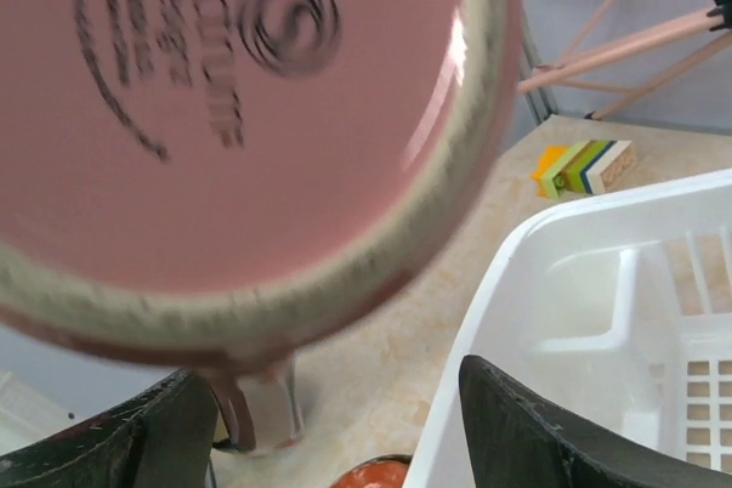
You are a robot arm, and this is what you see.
Would the dish rack located at column 651, row 310 sit on the right once the photo is rotated through 180 degrees?
Answer:
No
Does dragging the pink cup located at column 172, row 175 rightward take it away from the middle of the image?
Answer:
No
